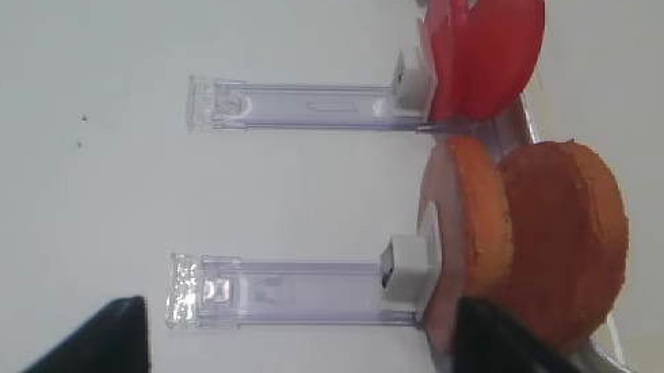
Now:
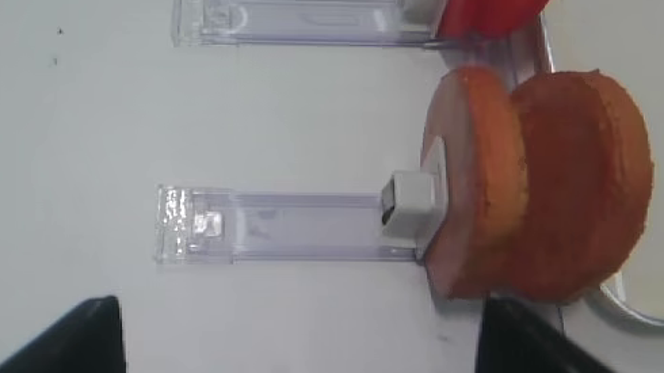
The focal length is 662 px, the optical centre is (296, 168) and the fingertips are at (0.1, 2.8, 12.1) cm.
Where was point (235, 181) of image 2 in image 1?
[242, 250]
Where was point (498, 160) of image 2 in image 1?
[484, 214]
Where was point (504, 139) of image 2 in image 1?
[489, 195]
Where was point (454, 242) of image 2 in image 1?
[450, 299]
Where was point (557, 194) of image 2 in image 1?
[543, 252]
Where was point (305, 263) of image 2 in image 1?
[309, 327]
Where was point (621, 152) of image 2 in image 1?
[596, 207]
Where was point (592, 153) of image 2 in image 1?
[571, 211]
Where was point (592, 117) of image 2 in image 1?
[569, 179]
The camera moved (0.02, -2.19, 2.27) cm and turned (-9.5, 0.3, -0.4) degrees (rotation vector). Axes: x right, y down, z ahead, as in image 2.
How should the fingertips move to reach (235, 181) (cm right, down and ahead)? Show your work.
Same point in image 1: (242, 250)
Lens distortion: small
Corrected for the turn = (242, 250) rotated by (9.5, -0.3, 0.4) degrees = (239, 139)
Disparity in y = 139 - 181 = -42 px
Pixels from centre = 139 - 168 = -29 px
Depth = (focal length × move down - pixels from centre × move ahead) / disparity = (662 × (-2.19) - (-29) × 2.27) / (-42) = (-1449.78 - (-65.83)) / (-42) = -1383.95 / (-42) = 33.0 cm
Right of the camera = (x - centre x) × depth / focal length = (235 - 296) × 33.0 / 662 = -3.0 cm
Down from the camera = (y - centre y) × depth / focal length = (181 - 168) × 33.0 / 662 = 0.6 cm
From the fingertips = (right, down, depth) - fingertips = (-3.0, 0.6, 33.0) - (0.1, 2.8, 12.1) = (-3.1, -2.2, 20.9) cm
Between the fingers? no
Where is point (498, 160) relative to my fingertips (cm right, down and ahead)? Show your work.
Same point in image 1: (484, 214)
Lens distortion: small
Corrected for the turn = (484, 214) rotated by (9.5, -0.3, 0.4) degrees = (481, 105)
Disparity in y = 105 - 160 = -55 px
Pixels from centre = 105 - 168 = -63 px
Depth = (focal length × move down - pixels from centre × move ahead) / disparity = (662 × (-2.19) - (-63) × 2.27) / (-55) = (-1449.78 - (-143.01)) / (-55) = -1306.77 / (-55) = 23.8 cm
Right of the camera = (x - centre x) × depth / focal length = (498 - 296) × 23.8 / 662 = 7.3 cm
Down from the camera = (y - centre y) × depth / focal length = (160 - 168) × 23.8 / 662 = -0.3 cm
From the fingertips = (right, down, depth) - fingertips = (7.3, -0.3, 23.8) - (0.1, 2.8, 12.1) = (7.2, -3.1, 11.7) cm
Between the fingers? no
